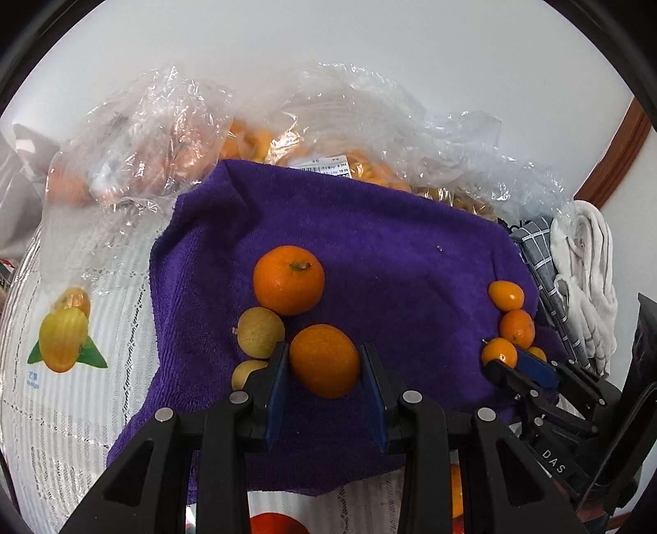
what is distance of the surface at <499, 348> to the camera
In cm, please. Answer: about 16.1 centimetres
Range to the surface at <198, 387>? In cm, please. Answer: about 9.8 centimetres
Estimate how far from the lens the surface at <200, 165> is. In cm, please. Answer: about 17.0 centimetres
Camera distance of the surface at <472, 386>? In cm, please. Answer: about 16.1 centimetres
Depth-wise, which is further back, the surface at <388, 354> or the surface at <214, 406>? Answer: the surface at <388, 354>
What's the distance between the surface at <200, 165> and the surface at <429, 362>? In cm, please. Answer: about 23.2 centimetres
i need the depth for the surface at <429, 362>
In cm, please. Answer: about 16.4 centimetres
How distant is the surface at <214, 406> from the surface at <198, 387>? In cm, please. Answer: about 3.6 centimetres
